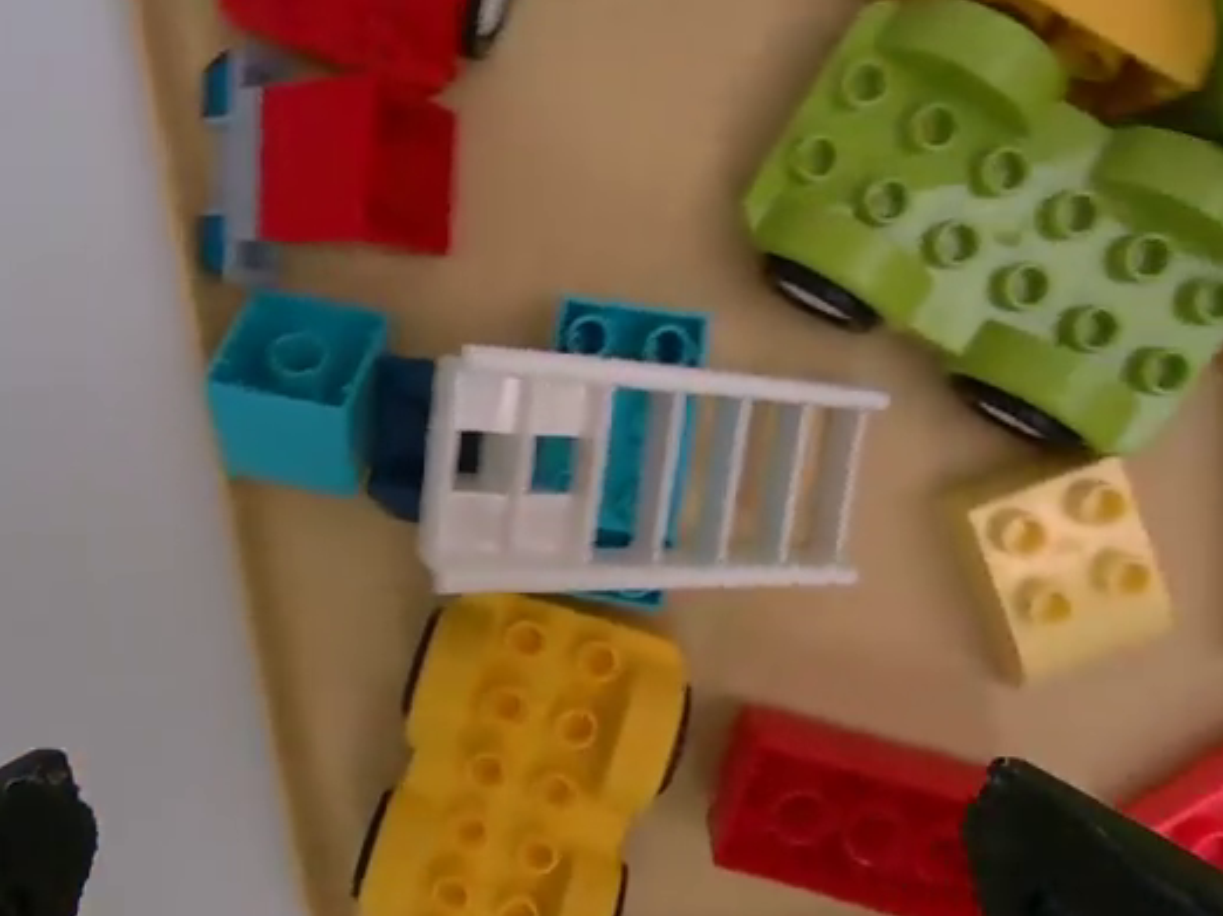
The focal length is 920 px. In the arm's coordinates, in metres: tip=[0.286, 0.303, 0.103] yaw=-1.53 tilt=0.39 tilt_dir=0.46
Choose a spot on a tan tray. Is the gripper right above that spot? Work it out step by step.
Tan tray: pixel (668, 38)
Where the gripper would land: (596, 608)
Gap right in the image ≈ 0.012 m
Gap up in the image ≈ 0.121 m
Image right, in the arm's axes = (cos(yaw), sin(yaw)) = (cos(-1.53), sin(-1.53)) = (0.041, -0.999)
Image up, in the arm's axes = (-sin(yaw), cos(yaw)) = (0.999, 0.041)
Move = gap right × image right + gap up × image up = 0.012 × (0.041, -0.999) + 0.121 × (0.999, 0.041) = (0.121, -0.007) m
New position = tip + move = (0.286, 0.303) + (0.121, -0.007) = (0.407, 0.296) m
Distance to move = √(0.121² + (-0.007)²) = 0.121 m
Lined up (within 0.02 m)? 0.121 ≥ 0.02, so no
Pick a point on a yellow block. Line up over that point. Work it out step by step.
Yellow block: pixel (1057, 554)
Where the gripper would land: (596, 608)
Gap right in the image ≈ 0.095 m
Gap up in the image ≈ 0.007 m
Image right, in the arm's axes = (cos(yaw), sin(yaw)) = (cos(-1.53), sin(-1.53)) = (0.041, -0.999)
Image up, in the arm's axes = (-sin(yaw), cos(yaw)) = (0.999, 0.041)
Move = gap right × image right + gap up × image up = 0.095 × (0.041, -0.999) + 0.007 × (0.999, 0.041) = (0.011, -0.095) m
New position = tip + move = (0.286, 0.303) + (0.011, -0.095) = (0.297, 0.208) m
Distance to move = √(0.011² + (-0.095)²) = 0.096 m
Lined up before the move (within 0.02 m)? 0.096 ≥ 0.02, so no
